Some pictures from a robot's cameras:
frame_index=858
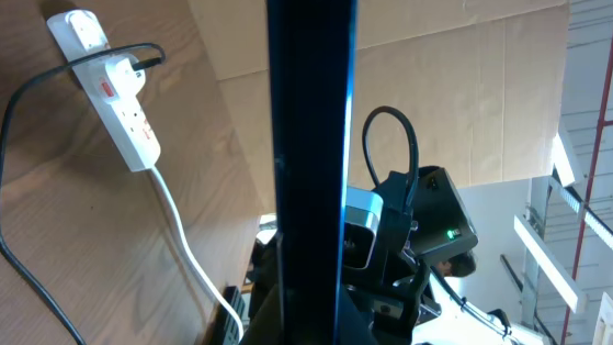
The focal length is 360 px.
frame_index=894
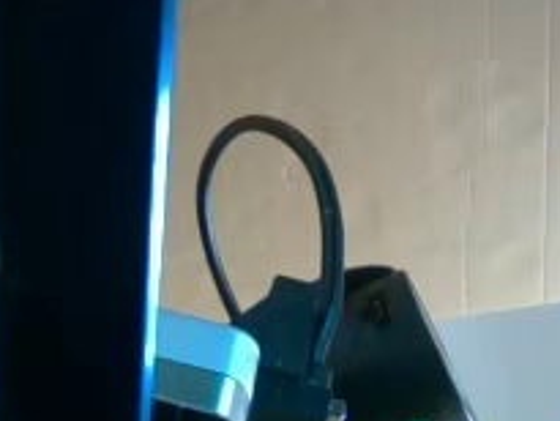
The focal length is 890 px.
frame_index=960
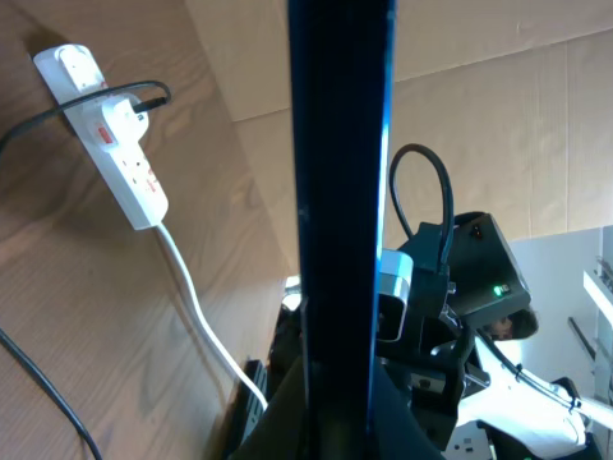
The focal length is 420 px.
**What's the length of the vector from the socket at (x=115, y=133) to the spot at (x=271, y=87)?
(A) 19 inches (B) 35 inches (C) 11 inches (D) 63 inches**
(A)

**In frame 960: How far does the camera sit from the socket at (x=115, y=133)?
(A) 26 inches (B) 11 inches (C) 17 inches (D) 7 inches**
(C)

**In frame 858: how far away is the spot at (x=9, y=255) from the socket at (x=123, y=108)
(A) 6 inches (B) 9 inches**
(B)

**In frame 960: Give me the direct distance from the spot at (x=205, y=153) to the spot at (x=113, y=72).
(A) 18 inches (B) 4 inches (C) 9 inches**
(C)

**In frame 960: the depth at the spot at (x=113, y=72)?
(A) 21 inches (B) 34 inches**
(A)

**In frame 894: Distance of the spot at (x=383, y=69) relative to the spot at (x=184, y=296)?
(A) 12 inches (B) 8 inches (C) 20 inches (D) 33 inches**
(A)

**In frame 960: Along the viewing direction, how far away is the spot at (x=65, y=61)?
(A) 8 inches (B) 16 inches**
(B)

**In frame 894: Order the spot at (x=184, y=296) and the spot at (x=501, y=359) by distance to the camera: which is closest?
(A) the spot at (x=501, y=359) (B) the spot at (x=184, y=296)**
(B)

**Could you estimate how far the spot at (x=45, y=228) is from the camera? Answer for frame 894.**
2 inches

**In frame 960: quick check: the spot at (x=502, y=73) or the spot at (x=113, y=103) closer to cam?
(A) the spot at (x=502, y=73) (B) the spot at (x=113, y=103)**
(B)

